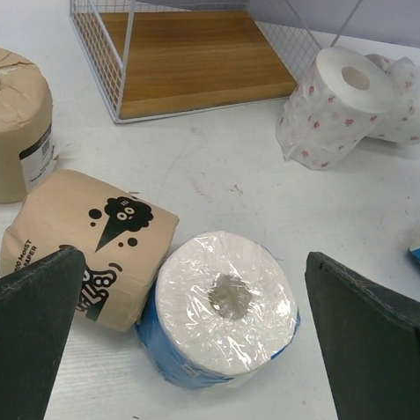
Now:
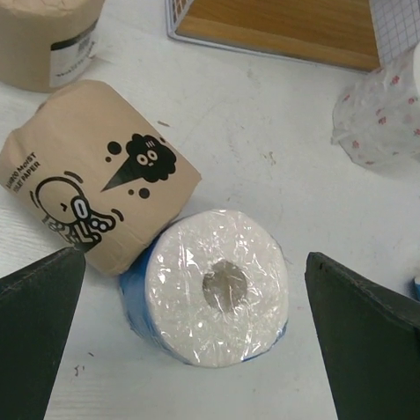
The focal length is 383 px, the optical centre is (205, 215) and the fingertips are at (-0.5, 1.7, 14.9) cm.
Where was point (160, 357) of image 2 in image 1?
[202, 397]
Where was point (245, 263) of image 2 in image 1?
[241, 272]
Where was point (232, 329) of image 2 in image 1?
[249, 332]
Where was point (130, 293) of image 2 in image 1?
[152, 342]
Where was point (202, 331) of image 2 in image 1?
[224, 342]
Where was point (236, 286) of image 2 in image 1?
[240, 293]
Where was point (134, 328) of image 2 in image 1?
[167, 377]
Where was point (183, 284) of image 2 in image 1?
[192, 306]
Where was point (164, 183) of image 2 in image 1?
[146, 229]
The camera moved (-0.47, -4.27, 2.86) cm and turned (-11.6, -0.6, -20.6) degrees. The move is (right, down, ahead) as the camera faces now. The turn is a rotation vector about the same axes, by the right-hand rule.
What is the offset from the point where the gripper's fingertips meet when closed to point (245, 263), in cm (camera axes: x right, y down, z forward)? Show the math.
In image 1: (241, 272)
Lens distortion: small
With the camera's turn undone = (241, 272) rotated by (11.6, 0.6, 20.6) degrees = (236, 205)
Disparity in y = 205 − 263 = -58 px
Pixels from centre = 205 − 215 = -10 px
Depth = (focal length × move down − pixels from centre × move ahead) / disparity = (383 × (-4.27) − (-10) × 2.86) / (-58) = (-1635.41 − (-28.6)) / (-58) = -1606.81 / (-58) = 27.7 cm
Right of the camera = (x − centre x) × depth / focal length = (245 − 205) × 27.7 / 383 = 2.9 cm
Down from the camera = (y − centre y) × depth / focal length = (263 − 215) × 27.7 / 383 = 3.5 cm
Offset = (right, down, depth) − fingertips = (2.9, 3.5, 27.7) − (-0.5, 1.7, 14.9) = (3.4, 1.8, 12.8) cm
Between the fingers? no
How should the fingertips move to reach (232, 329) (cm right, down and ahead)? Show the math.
In image 1: (249, 332)
Lens distortion: small
With the camera's turn undone = (249, 332) rotated by (11.6, 0.6, 20.6) degrees = (222, 261)
Disparity in y = 261 − 329 = -68 px
Pixels from centre = 261 − 215 = 46 px
Depth = (focal length × move down − pixels from centre × move ahead) / disparity = (383 × (-4.27) − 46 × 2.86) / (-68) = (-1635.41 − 131.56) / (-68) = -1766.97 / (-68) = 26.0 cm
Right of the camera = (x − centre x) × depth / focal length = (232 − 205) × 26.0 / 383 = 1.8 cm
Down from the camera = (y − centre y) × depth / focal length = (329 − 215) × 26.0 / 383 = 7.7 cm
Offset = (right, down, depth) − fingertips = (1.8, 7.7, 26.0) − (-0.5, 1.7, 14.9) = (2.3, 6.0, 11.1) cm
Between the fingers? no
